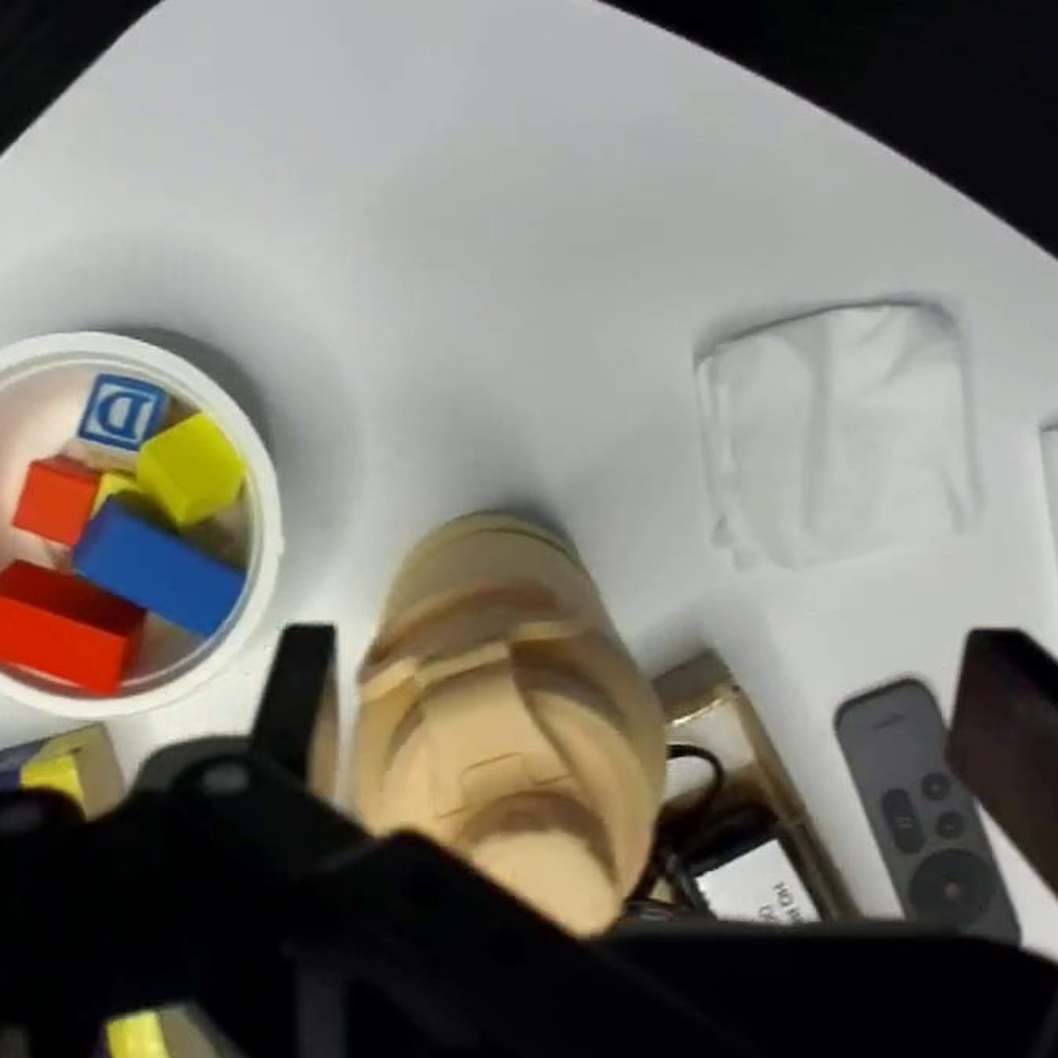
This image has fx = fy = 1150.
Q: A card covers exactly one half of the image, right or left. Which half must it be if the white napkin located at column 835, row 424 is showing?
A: Left
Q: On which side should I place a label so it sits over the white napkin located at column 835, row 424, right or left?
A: Right
